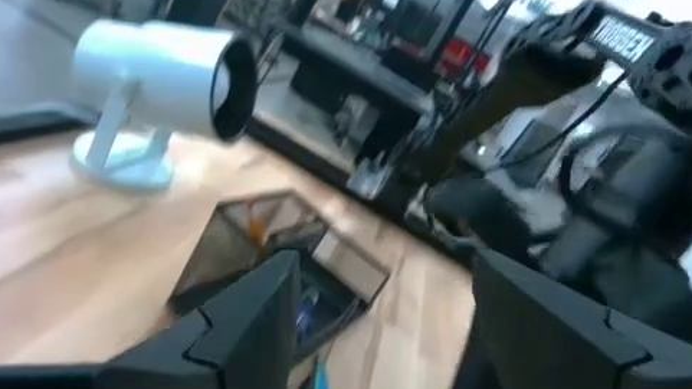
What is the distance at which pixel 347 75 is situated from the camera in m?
1.100

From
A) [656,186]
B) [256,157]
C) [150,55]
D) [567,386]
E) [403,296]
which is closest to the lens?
[567,386]

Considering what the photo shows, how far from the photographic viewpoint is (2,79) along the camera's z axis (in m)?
2.146

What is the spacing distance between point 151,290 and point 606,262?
0.322 metres

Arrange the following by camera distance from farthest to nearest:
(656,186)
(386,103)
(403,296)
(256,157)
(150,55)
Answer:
1. (386,103)
2. (256,157)
3. (403,296)
4. (150,55)
5. (656,186)

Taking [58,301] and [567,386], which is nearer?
[567,386]

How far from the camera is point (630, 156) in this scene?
26.5 centimetres

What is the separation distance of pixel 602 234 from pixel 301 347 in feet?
0.813

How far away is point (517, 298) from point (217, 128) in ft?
1.349

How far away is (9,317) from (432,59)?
45.94 inches

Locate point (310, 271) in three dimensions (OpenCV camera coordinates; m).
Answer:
(-0.038, 0.081, 0.492)

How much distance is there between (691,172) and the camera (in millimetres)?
248

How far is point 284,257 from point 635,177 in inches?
9.08

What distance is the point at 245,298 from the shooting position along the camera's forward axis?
0.259 feet

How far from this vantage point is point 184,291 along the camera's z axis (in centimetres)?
36.9

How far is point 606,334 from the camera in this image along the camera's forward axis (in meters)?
0.066

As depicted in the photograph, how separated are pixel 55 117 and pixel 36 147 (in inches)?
1.87

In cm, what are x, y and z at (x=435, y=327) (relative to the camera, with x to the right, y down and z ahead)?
(10.4, 15.5, 54.5)

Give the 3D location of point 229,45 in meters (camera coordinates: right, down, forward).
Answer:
(-0.108, -0.138, 0.430)

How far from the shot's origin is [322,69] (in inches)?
44.24

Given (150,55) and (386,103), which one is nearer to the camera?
(150,55)

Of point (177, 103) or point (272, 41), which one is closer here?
point (177, 103)

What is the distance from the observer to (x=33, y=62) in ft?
8.116
